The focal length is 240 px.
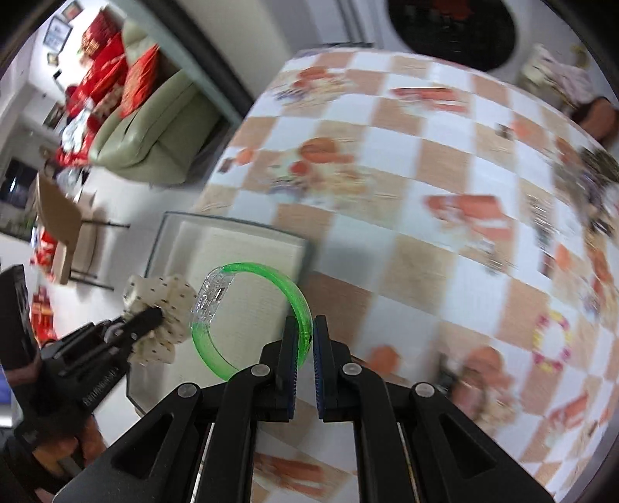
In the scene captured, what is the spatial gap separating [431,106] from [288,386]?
1.124 feet

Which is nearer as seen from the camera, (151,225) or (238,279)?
(238,279)

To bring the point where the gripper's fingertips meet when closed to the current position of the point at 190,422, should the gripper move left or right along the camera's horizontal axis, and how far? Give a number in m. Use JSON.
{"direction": "left", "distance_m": 0.033}

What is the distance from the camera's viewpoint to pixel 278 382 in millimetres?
74

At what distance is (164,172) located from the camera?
0.860 metres

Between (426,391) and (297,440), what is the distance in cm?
21.4

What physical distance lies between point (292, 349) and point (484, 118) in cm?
35.4

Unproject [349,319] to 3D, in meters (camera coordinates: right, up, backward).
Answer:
(0.044, -0.052, -0.220)

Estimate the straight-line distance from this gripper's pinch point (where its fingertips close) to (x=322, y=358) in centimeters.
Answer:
4.4

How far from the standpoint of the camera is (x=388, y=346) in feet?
0.665

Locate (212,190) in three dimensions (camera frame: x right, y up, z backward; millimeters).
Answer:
(-128, 105, -309)

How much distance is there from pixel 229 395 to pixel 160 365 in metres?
0.299

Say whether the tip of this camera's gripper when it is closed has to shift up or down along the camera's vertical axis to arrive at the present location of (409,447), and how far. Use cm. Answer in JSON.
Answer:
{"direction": "down", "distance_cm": 1.9}

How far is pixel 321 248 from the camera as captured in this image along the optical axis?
24.3 cm

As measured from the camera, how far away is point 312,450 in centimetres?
19.9

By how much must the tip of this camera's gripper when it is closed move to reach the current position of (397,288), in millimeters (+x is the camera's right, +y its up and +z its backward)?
(87, 14, -82)

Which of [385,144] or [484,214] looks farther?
[385,144]

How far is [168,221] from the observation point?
0.287m

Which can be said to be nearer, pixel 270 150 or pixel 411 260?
pixel 411 260

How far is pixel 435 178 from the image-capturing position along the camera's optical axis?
0.217 meters

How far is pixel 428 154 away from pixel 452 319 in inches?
7.07

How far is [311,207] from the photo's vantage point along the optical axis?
0.257 metres

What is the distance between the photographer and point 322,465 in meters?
0.191

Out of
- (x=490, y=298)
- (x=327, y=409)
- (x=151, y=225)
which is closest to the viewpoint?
(x=327, y=409)

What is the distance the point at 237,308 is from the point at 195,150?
98.6 centimetres

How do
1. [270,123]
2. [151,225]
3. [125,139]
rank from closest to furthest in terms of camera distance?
[270,123]
[125,139]
[151,225]

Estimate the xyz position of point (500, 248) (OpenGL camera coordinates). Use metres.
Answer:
(0.201, 0.016, -0.182)
